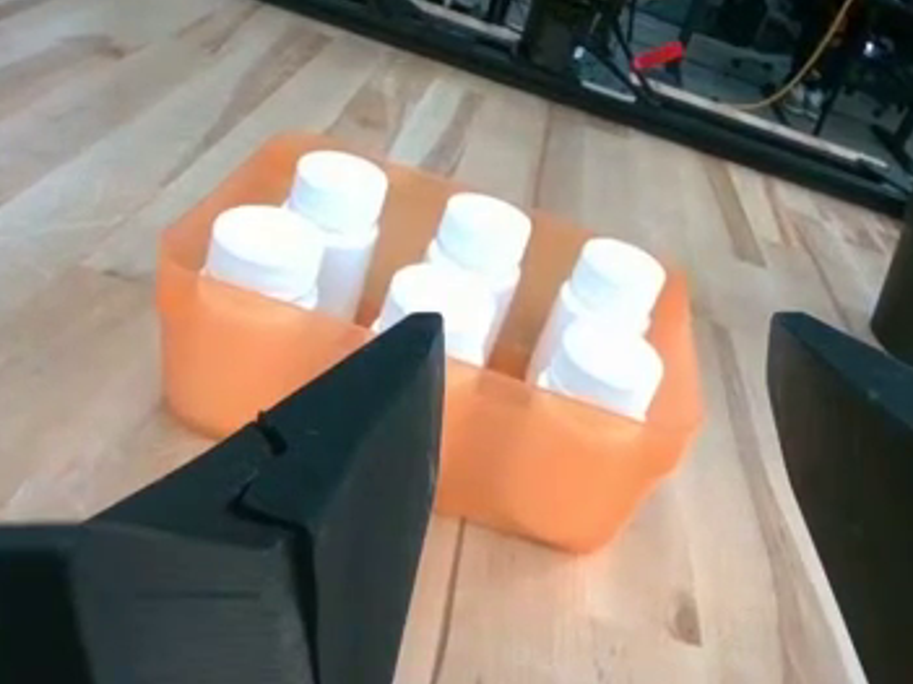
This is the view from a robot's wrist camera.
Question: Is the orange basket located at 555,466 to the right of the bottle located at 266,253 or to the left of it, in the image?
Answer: right

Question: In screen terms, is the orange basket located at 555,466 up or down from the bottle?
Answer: down

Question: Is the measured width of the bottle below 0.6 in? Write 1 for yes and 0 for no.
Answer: 0

